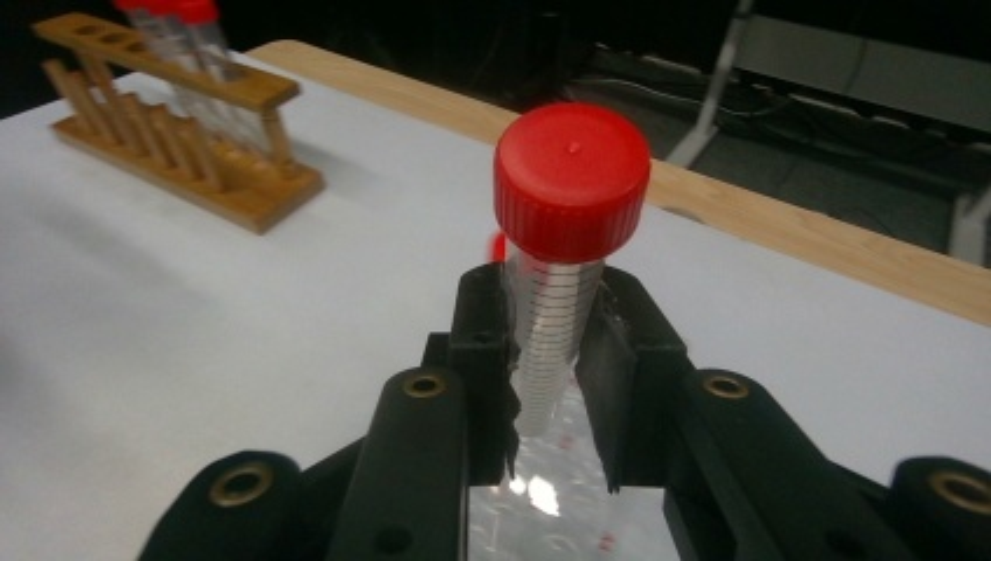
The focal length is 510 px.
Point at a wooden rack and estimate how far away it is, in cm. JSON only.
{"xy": [246, 181], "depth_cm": 37.3}
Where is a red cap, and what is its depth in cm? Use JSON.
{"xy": [573, 153], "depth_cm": 6.0}
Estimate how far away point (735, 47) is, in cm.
143.3
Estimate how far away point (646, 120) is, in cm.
173.1
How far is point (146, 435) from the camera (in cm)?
24.8
